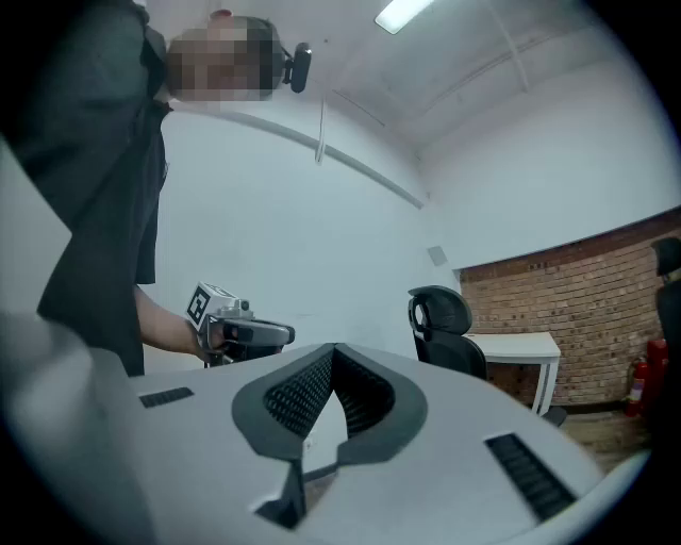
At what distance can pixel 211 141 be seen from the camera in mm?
628

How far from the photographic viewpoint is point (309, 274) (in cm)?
81.3

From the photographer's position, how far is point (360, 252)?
1018 millimetres

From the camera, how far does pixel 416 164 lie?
5.844ft

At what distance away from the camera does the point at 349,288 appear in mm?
922

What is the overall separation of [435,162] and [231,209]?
7.441 feet

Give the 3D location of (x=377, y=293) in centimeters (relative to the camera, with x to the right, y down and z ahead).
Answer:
(26.1, 16.2, 102.6)

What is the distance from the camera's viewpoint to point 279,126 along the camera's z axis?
0.818 meters

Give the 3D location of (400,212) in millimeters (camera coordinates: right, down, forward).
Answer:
(587, -521, 1389)

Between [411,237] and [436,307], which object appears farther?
[411,237]

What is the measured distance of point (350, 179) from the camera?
3.682ft

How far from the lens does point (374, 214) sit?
46.24 inches

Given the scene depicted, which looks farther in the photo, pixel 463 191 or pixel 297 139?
pixel 463 191

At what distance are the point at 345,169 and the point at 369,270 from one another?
31.05 inches

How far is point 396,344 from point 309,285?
2.459 ft

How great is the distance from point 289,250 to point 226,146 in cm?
73.3

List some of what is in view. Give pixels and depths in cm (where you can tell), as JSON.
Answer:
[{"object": "desk", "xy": [516, 346]}, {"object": "chair", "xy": [446, 330], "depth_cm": 43.6}]

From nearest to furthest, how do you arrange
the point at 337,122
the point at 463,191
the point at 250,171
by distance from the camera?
the point at 250,171
the point at 337,122
the point at 463,191
